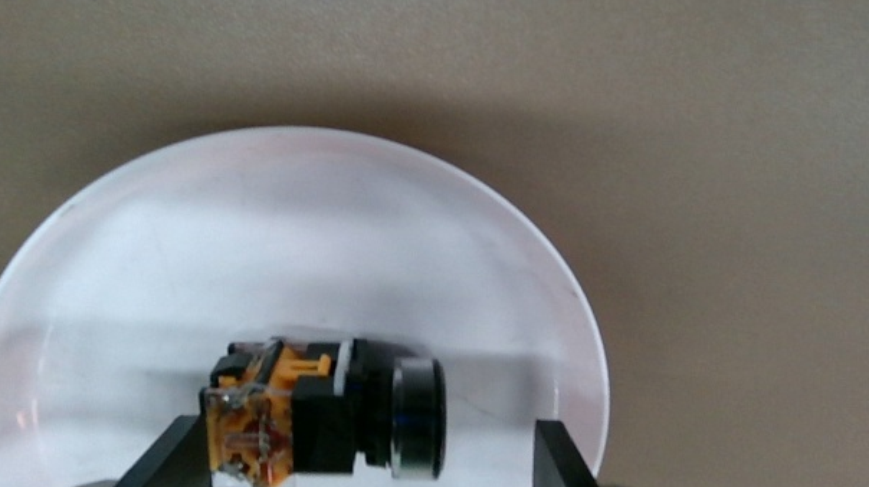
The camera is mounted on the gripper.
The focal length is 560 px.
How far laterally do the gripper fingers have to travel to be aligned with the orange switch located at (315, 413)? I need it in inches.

I'd say 0.6 inches to the left.

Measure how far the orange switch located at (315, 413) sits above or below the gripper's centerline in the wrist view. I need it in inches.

Approximately 0.5 inches up.

